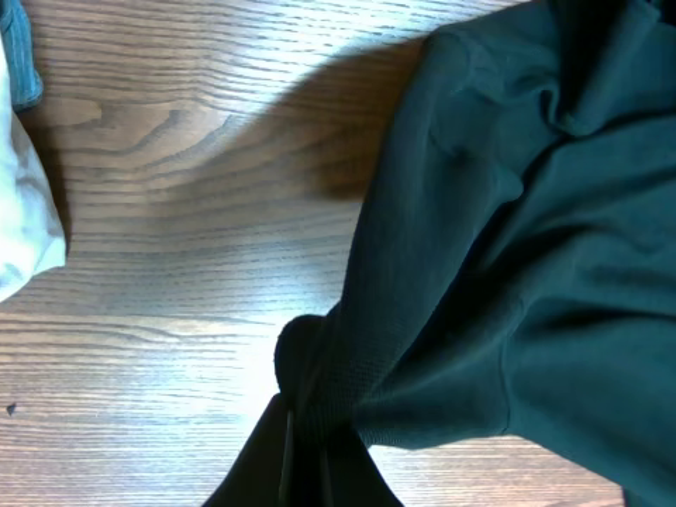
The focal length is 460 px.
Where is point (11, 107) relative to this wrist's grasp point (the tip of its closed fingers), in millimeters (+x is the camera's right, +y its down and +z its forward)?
(-129, -95, 86)

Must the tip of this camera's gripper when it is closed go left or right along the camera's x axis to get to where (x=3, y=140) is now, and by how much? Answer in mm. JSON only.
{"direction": "left", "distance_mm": 134}

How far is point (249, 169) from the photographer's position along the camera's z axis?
10.03 inches

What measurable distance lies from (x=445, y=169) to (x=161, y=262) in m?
0.170

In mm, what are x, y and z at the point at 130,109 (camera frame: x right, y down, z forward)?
(-109, -76, 232)

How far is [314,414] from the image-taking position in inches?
3.17

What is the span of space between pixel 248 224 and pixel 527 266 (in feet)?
0.551

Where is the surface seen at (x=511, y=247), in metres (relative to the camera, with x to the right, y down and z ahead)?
(0.105, -0.004, 0.285)

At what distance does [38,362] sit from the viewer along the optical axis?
0.263 meters

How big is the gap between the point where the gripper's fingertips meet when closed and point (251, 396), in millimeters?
221

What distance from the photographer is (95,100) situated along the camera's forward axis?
227 millimetres

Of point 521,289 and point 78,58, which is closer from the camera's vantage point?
point 78,58

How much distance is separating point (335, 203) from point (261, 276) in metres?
0.063

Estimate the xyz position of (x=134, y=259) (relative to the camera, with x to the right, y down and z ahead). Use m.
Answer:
(-0.118, 0.004, 0.257)

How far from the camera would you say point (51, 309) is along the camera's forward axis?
0.255m

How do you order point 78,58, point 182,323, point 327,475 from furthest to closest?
1. point 182,323
2. point 78,58
3. point 327,475

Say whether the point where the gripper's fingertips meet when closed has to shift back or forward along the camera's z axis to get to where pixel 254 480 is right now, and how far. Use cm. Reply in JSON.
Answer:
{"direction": "back", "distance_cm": 3.6}

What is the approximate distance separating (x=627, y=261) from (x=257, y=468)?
0.307 m

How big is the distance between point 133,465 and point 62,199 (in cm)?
18.4

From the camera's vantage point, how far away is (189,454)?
305 millimetres

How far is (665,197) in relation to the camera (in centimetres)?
29.0

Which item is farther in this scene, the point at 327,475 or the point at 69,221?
the point at 69,221

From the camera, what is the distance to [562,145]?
0.893ft

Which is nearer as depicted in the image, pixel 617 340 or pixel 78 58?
pixel 78 58

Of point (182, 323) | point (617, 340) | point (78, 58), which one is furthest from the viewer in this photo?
point (617, 340)

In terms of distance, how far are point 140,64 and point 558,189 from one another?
0.805 ft

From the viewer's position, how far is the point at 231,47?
234mm
